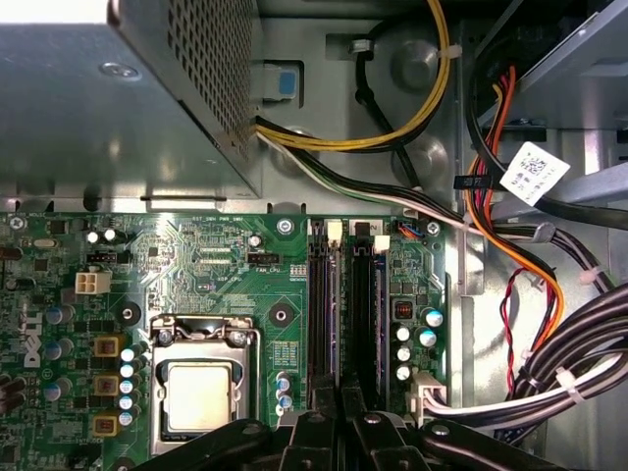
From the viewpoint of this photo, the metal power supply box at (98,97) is 0.08 metres away.
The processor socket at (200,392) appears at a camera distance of 0.18 metres.
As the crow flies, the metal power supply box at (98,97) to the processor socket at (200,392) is 0.15 metres.
